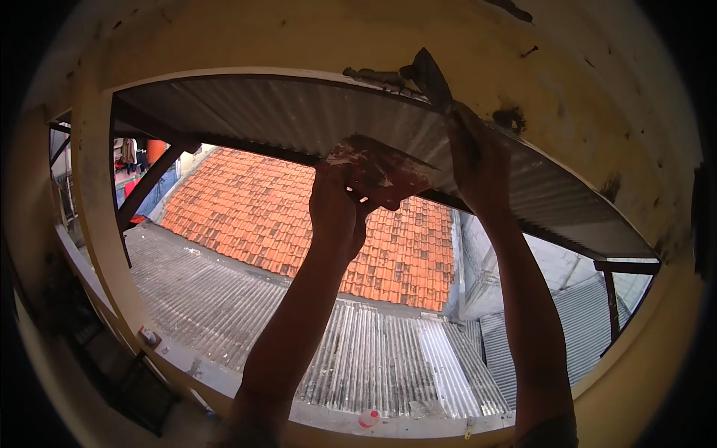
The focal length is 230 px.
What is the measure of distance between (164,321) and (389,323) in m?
3.168

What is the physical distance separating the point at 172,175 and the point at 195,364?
7.216 m

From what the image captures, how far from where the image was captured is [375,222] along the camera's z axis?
500.9 centimetres

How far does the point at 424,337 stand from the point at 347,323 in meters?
1.215

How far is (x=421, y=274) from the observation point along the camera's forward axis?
14.706ft

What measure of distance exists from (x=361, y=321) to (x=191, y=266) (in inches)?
119.44

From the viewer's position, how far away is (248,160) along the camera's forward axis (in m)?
5.901

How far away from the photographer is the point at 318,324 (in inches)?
11.54

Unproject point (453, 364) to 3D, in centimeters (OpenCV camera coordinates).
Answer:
(134.5, 198.9, 257.8)

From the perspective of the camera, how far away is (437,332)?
3327 mm

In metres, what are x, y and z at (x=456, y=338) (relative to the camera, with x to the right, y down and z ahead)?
(1.673, 1.968, 3.280)

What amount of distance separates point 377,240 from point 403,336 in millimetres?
2109

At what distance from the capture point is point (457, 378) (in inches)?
89.79

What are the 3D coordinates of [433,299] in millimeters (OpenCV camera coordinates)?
(1479, 1496, 4130)

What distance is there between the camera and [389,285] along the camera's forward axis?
4114mm

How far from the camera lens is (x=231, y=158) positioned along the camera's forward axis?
5968mm

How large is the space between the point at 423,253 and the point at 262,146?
417.6 cm

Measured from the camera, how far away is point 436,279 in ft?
14.544
